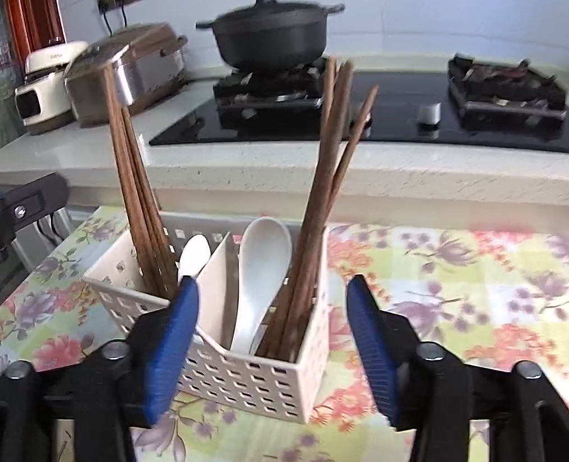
camera-to-pixel (411, 74) distance - 72.0 centimeters
pixel (239, 163) range from camera - 44.3 centimeters
more distant of pixel (347, 456) / pixel (55, 288) - pixel (55, 288)
closer one (pixel (269, 336), pixel (347, 175)) - pixel (269, 336)
pixel (364, 223) z-depth - 45.7 centimeters
